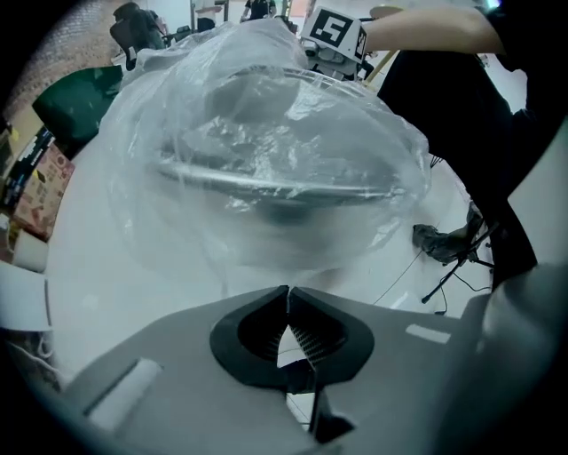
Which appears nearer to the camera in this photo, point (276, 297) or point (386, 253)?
point (276, 297)

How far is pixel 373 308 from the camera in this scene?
6.1cm

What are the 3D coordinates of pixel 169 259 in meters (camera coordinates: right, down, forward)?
(-0.303, 0.099, 0.276)

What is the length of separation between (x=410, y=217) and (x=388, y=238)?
21.9 cm

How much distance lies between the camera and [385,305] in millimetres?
314

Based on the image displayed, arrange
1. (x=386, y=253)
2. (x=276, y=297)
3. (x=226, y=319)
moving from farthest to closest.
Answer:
(x=386, y=253), (x=276, y=297), (x=226, y=319)

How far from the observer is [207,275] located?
11.08 inches

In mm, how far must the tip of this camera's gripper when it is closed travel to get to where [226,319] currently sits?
66

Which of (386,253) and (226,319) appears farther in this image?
(386,253)

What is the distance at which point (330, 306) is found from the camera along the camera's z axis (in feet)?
0.237

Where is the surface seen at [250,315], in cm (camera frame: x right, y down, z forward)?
(-2.0, 5.3, 6.6)

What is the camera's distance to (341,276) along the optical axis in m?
0.335

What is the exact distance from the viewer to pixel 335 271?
34.1 centimetres

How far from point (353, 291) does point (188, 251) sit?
0.453 meters

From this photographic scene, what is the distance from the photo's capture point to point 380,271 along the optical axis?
354mm

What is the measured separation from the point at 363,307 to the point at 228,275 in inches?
11.81

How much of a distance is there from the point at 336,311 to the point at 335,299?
0.015 meters

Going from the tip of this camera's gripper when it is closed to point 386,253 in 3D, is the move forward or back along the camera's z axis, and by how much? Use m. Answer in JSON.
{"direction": "forward", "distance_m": 0.271}

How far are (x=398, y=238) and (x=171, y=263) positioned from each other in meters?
0.727

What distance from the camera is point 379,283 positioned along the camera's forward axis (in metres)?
0.340

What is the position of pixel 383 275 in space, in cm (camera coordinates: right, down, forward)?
(31.0, 16.8, 35.1)

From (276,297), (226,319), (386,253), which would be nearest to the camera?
(226,319)

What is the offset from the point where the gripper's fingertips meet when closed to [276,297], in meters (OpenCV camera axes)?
(-0.015, 0.002, -0.019)

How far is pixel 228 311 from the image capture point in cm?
6.2

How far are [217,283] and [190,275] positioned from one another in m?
0.074
